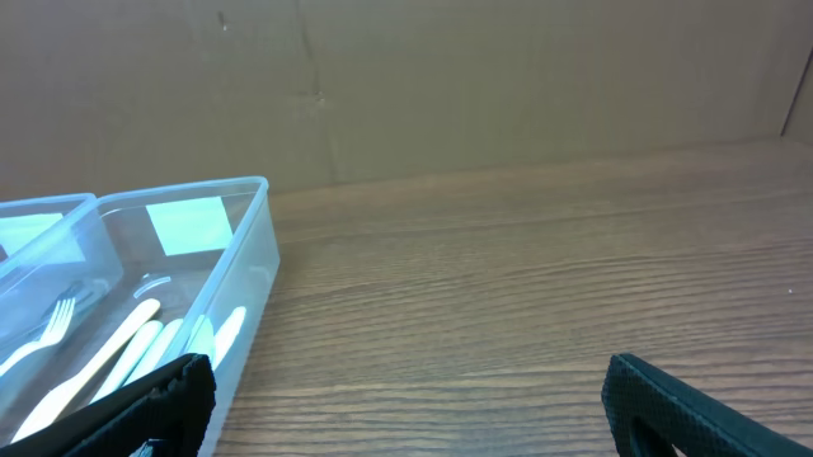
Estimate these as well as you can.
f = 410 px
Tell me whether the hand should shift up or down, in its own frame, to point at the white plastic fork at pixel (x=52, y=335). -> down
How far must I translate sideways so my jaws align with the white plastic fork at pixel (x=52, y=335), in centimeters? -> left: 32.7 cm
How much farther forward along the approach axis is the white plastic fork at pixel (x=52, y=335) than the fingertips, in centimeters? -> approx. 22.9 cm
